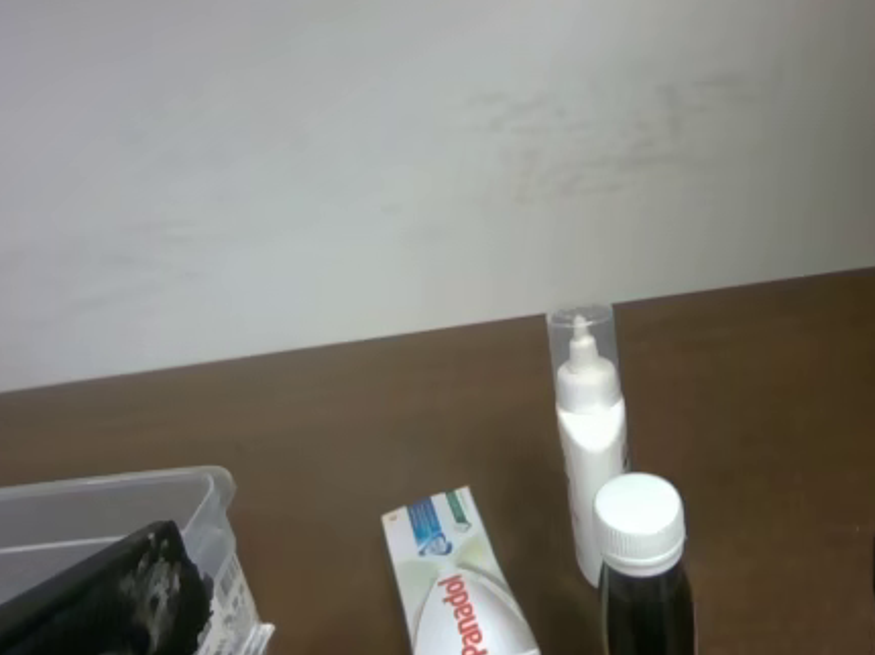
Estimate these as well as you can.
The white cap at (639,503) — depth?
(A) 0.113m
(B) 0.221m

B

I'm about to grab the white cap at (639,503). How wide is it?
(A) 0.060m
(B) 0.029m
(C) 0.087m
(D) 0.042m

B

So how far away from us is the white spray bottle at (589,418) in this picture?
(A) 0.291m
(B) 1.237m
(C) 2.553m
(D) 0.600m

A

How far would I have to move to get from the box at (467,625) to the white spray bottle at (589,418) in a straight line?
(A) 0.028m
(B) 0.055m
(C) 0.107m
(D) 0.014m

C

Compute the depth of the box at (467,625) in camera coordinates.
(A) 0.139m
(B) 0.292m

B

